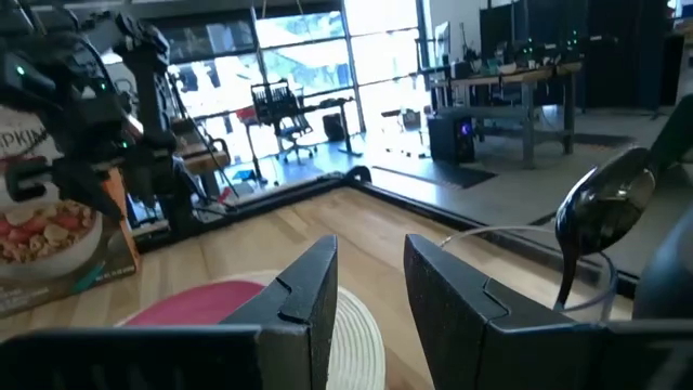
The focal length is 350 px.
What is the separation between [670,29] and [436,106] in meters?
2.387

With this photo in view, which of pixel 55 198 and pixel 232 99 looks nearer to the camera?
pixel 55 198

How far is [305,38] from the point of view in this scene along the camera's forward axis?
437.8 centimetres

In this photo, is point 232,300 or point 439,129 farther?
point 439,129

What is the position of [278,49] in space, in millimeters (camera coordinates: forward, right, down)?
(4263, -783, -1778)

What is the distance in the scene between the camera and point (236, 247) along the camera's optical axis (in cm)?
57.5

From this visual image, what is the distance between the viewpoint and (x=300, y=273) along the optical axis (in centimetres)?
7.7

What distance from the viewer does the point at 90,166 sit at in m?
0.397

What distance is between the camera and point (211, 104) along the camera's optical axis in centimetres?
410.1

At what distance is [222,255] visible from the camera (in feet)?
1.828

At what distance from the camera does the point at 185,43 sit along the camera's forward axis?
3.917 meters

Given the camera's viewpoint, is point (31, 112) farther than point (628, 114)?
No

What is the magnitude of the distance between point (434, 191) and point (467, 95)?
4.566 ft

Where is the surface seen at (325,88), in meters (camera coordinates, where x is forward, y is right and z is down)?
(4.579, -0.235, -1.399)

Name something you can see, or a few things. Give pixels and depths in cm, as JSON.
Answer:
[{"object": "spoon", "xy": [595, 211], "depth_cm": 18.6}]

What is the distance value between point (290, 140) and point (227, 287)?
149.17 inches

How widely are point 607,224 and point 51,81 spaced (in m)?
0.526

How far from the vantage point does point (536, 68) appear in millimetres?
3015
